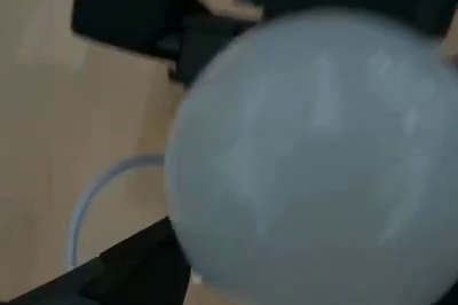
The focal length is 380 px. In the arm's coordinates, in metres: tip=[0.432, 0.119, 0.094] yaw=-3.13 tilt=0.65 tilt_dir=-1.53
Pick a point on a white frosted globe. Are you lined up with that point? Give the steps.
White frosted globe: pixel (329, 158)
Where the gripper would land if lowered vertically: (296, 228)
Gap right in the picture: about 0.002 m
Gap up in the picture: about 0.006 m
Picture right, in the arm's axes = (cos(yaw), sin(yaw)) = (cos(-3.13), sin(-3.13)) = (-1.000, -0.012)
Picture up, in the arm's axes = (-sin(yaw), cos(yaw)) = (0.012, -1.000)
Move = gap right * picture right + gap up * picture up = 0.002 * (-1.000, -0.012) + 0.006 * (0.012, -1.000) = (-0.002, -0.006) m
Target = tip + move = (0.432, 0.119) + (-0.002, -0.006) = (0.430, 0.113) m
Length of the move = sqrt((-0.002)^2 + (-0.006)^2) = 0.006 m
Lined up (within 0.02 m)? 0.006 < 0.02, so yes
